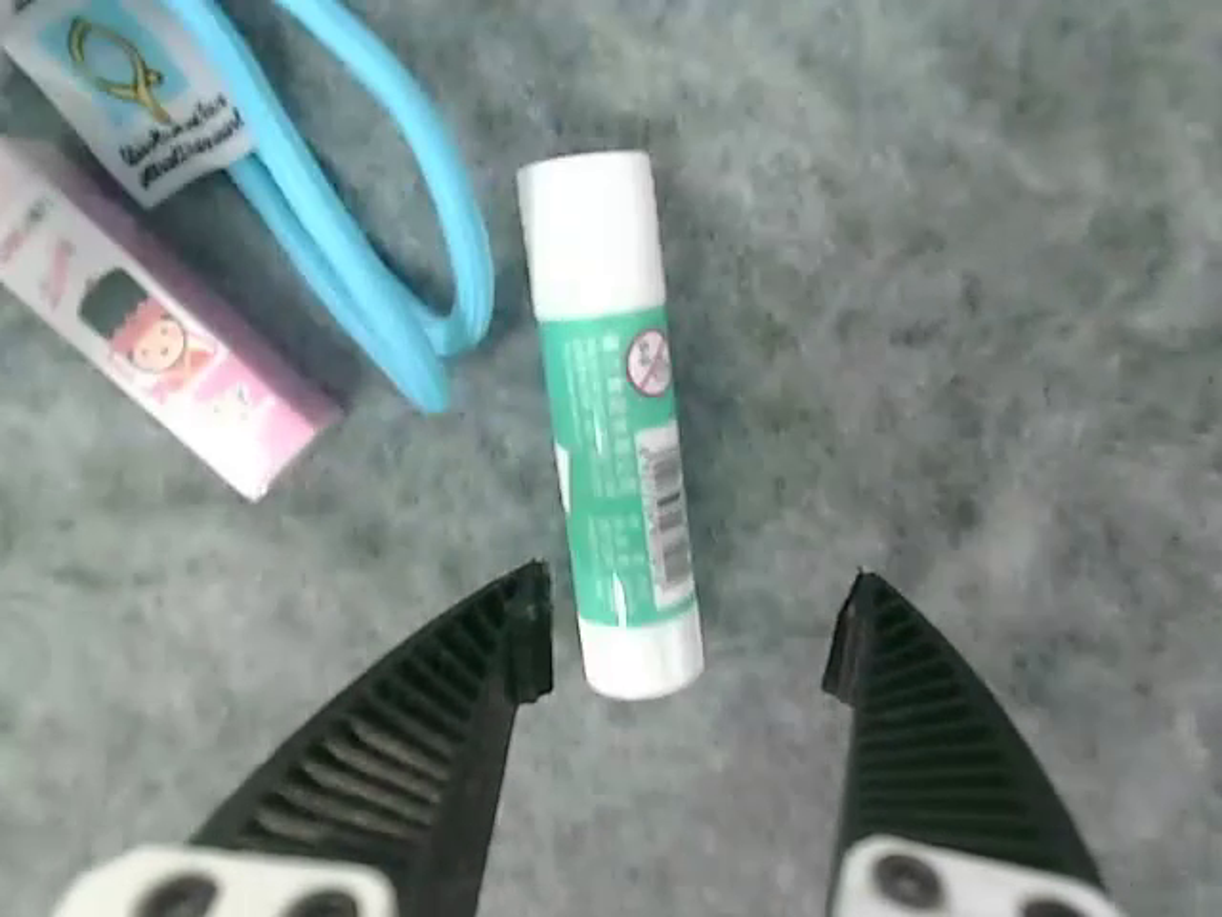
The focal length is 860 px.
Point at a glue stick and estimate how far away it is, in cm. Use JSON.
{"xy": [615, 461], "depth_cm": 13.4}
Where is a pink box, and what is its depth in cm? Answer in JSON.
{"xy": [163, 352], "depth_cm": 13.2}
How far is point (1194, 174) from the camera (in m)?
0.138
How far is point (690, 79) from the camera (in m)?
0.138
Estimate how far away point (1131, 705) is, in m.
0.156
